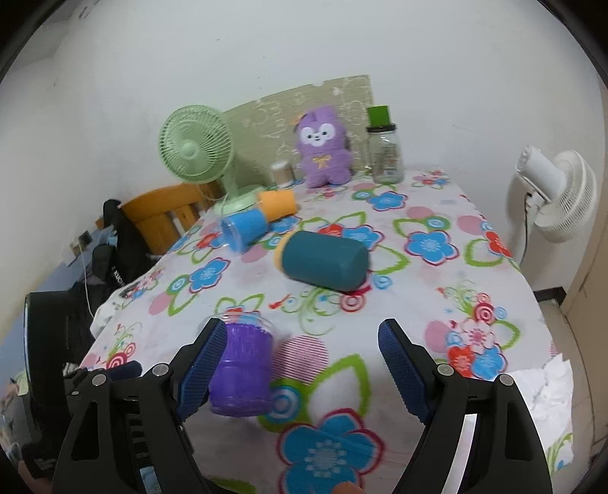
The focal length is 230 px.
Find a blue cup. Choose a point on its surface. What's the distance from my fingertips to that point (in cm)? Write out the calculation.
Where the fingertips would meet: at (304, 324), depth ≈ 12.9 cm
Blue cup: at (241, 228), depth ≈ 39.6 cm
Ahead = object depth - fingertip depth = 39.6 - 12.9 = 26.7 cm
Right of the fingertips ≈ -10.6 cm
Down from the fingertips ≈ -9.0 cm
Total distance = sqrt(ahead^2 + right^2 + down^2) = sqrt(26.7^2 + (-10.6)^2 + (-9.0)^2) = 30.1 cm
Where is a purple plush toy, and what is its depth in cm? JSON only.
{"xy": [319, 131], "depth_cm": 53.4}
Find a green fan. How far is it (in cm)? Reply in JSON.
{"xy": [195, 141], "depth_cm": 46.8}
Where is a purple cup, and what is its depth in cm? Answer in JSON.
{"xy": [239, 386], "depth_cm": 15.5}
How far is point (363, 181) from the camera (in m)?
0.564
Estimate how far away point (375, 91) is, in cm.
49.0
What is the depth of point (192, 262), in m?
0.454
